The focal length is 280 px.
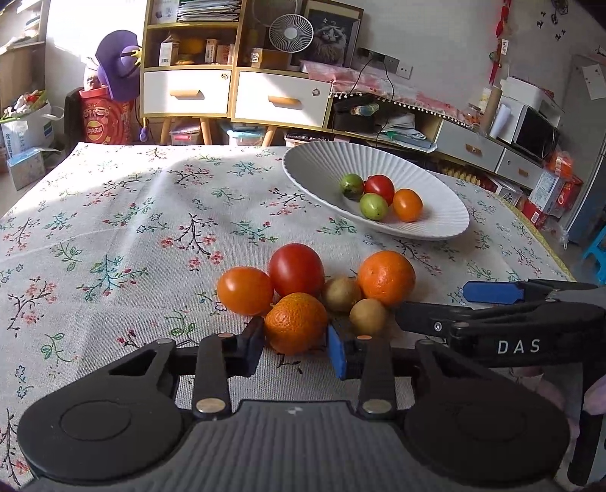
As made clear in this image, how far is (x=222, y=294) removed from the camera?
157 mm

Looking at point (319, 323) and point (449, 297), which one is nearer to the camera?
point (319, 323)

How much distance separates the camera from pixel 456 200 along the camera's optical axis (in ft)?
0.898

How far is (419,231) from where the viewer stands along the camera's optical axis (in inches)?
9.26

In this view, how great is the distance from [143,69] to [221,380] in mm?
1128

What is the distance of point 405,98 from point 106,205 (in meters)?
1.127

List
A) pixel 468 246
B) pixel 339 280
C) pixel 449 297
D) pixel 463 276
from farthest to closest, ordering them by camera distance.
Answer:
pixel 468 246, pixel 463 276, pixel 449 297, pixel 339 280

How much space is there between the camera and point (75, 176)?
0.836 feet

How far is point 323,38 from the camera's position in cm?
93.9

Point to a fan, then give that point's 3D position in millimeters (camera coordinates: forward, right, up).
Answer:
[291,33], at (832, -12, 870)

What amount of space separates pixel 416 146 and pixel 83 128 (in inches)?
56.65

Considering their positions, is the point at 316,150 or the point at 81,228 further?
the point at 316,150

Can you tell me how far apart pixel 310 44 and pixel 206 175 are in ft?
3.140

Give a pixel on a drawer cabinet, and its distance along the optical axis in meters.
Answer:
(235,94), 0.882 meters

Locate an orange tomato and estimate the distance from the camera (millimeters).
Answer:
(245, 291), 154 millimeters

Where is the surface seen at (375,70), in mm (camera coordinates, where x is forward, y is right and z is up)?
(999, 355, 828)

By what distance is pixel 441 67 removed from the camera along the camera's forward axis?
1.034 m

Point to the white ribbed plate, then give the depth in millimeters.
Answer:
(314, 165), 293 millimeters

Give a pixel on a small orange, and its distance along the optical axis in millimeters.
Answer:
(296,321), 129 millimeters

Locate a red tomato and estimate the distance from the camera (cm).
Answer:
(296, 270), 16.3 cm

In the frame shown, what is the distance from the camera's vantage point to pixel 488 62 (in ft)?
3.199

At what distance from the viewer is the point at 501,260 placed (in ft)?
0.838

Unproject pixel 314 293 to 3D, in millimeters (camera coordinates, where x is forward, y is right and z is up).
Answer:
(167, 12, -20)
